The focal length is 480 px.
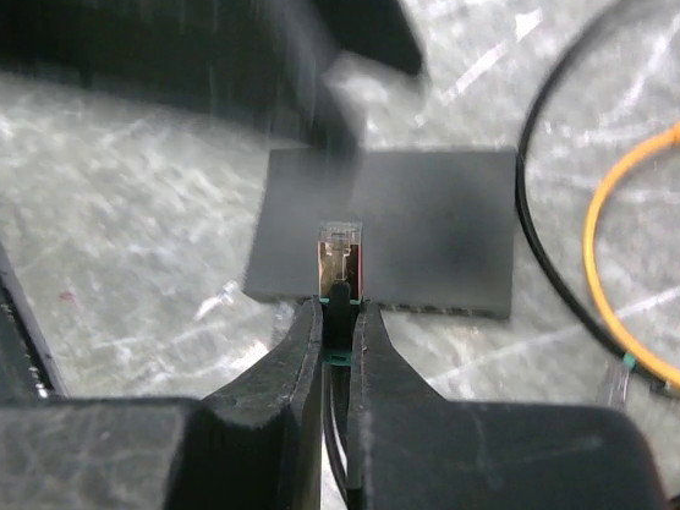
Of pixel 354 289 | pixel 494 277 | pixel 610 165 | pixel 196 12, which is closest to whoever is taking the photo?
pixel 196 12

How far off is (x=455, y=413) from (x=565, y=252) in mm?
272

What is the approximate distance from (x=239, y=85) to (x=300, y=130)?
15 millimetres

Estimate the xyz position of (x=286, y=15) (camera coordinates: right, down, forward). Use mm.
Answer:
(-10, -43, 86)

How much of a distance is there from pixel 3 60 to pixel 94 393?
29.4 cm

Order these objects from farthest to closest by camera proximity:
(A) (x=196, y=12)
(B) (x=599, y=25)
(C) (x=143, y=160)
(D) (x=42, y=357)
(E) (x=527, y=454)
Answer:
(C) (x=143, y=160), (D) (x=42, y=357), (B) (x=599, y=25), (A) (x=196, y=12), (E) (x=527, y=454)

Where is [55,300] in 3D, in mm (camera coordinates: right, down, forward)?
(-217, 35, 374)

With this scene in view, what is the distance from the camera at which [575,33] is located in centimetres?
32.4

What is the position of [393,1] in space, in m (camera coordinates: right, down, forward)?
(0.018, -0.086, 0.162)

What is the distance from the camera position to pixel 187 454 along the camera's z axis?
3.5 cm

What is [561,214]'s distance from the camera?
0.28m

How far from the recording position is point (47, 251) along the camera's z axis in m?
0.40

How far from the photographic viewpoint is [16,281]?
1.286 ft

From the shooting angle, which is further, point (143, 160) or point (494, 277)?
point (143, 160)

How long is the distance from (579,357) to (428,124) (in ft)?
0.59

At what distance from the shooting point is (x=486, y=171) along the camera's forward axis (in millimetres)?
280

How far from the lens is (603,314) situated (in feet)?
0.80

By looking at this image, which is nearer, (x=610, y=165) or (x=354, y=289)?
(x=354, y=289)

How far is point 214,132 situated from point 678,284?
13.17 inches

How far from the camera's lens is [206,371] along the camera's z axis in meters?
0.32

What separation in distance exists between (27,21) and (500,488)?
115 millimetres

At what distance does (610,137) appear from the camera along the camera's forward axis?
0.29 meters

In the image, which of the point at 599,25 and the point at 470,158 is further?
the point at 599,25
